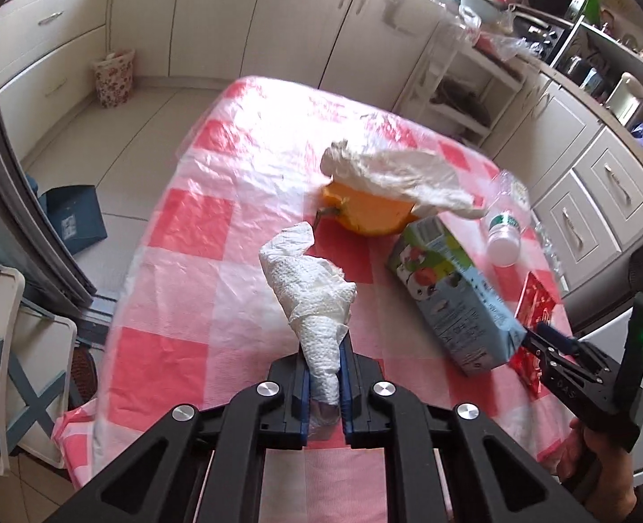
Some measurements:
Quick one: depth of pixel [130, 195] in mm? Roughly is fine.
666
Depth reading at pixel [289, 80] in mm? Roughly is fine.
1059
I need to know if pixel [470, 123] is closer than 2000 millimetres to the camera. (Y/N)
Y.
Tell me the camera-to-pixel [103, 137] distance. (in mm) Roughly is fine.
751
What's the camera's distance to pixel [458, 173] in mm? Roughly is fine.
360
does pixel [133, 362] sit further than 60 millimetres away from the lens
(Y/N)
Y.
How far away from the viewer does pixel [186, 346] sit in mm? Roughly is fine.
136
